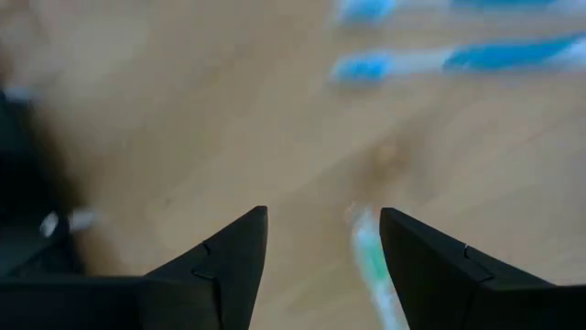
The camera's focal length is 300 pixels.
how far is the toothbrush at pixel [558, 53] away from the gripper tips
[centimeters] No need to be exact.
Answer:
16cm.
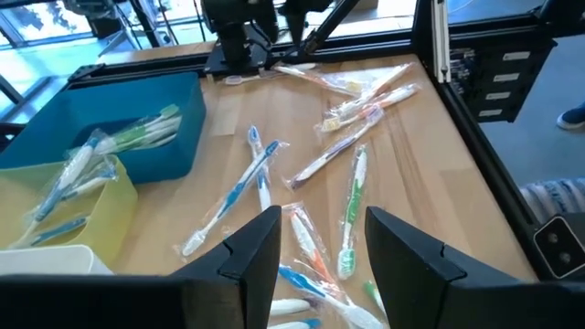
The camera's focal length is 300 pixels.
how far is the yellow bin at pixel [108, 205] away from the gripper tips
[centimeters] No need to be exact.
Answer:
32cm.
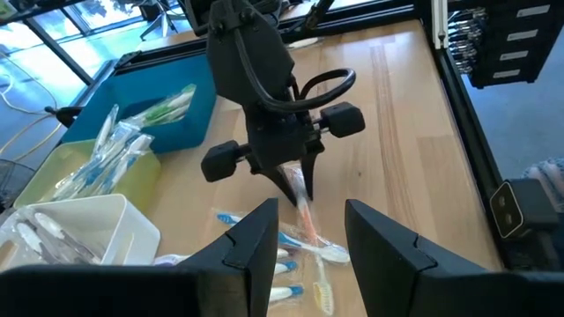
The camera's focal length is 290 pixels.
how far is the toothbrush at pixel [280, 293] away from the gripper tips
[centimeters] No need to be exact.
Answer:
23cm.
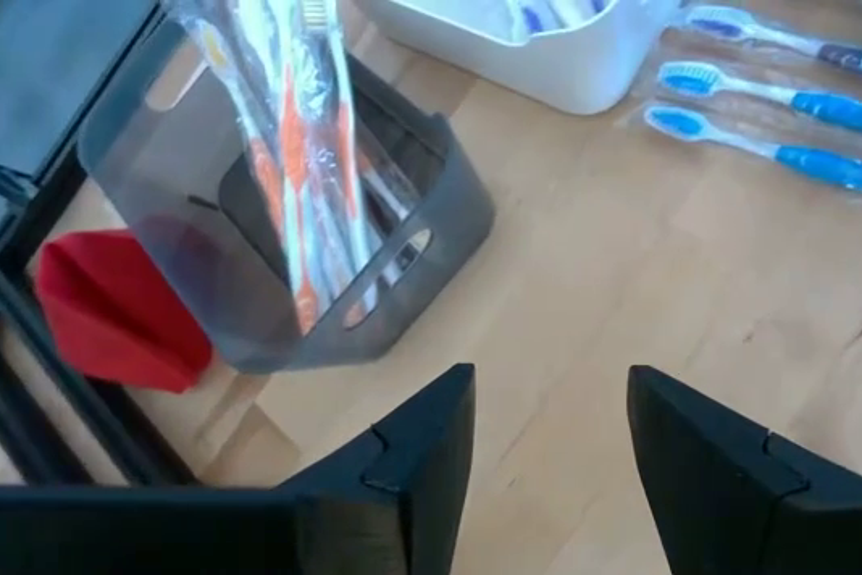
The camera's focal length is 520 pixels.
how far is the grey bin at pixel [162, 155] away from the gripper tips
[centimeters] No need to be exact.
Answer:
32cm.
